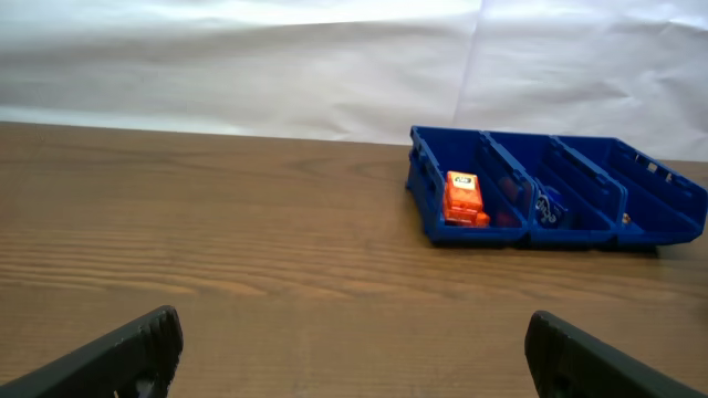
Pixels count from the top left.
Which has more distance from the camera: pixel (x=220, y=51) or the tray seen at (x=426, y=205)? Pixel (x=220, y=51) is the farther one.
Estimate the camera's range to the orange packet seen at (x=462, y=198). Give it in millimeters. 404 millimeters.
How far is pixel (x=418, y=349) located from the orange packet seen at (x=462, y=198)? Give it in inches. Estimated: 7.3 inches.
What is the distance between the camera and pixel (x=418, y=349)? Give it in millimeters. Somewhere near 284 millimeters.
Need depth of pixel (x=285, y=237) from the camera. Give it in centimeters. Around 39.0 centimeters.
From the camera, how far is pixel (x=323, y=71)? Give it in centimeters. I'd say 55.6 centimeters.
